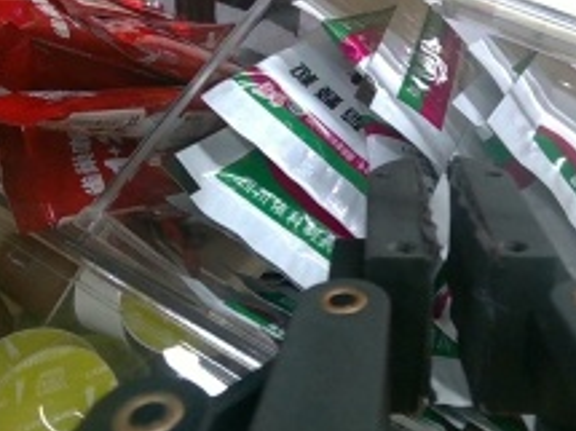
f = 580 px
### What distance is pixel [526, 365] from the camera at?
7.2 cm

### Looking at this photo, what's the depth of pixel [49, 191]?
13.5 cm

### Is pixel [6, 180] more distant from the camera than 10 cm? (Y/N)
Y

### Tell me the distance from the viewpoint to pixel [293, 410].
5.3 cm

